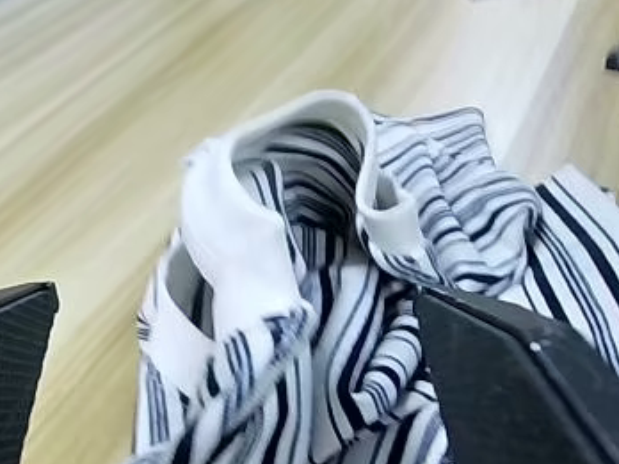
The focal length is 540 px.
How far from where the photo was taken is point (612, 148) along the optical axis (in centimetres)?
25.7

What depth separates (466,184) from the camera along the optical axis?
21.2cm

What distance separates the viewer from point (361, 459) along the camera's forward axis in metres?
0.139

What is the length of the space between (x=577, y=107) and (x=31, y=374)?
0.284 meters

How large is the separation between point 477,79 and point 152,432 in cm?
27.3

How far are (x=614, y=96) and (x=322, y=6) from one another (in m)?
0.281

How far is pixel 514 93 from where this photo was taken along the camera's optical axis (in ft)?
1.024

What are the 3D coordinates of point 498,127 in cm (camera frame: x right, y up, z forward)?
(9.4, 5.2, 29.0)

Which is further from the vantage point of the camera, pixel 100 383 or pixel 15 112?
pixel 15 112

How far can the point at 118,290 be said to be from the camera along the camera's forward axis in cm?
24.7

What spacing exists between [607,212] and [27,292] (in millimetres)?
187

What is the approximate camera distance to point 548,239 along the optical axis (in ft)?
0.637

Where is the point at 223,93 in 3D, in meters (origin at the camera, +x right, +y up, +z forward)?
(-0.064, 0.102, 0.400)

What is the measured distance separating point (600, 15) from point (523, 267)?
9.86 inches

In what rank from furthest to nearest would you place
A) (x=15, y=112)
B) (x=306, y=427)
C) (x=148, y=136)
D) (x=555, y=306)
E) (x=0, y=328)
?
1. (x=15, y=112)
2. (x=148, y=136)
3. (x=555, y=306)
4. (x=306, y=427)
5. (x=0, y=328)

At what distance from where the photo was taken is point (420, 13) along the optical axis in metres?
0.429

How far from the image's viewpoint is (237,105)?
14.90 inches

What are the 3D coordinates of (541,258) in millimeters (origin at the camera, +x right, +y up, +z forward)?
(77, -9, 190)

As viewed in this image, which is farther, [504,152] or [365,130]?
[504,152]

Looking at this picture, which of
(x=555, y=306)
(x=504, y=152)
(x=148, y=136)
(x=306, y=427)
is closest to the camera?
(x=306, y=427)

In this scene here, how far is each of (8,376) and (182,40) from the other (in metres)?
0.489

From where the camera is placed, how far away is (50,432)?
0.189m
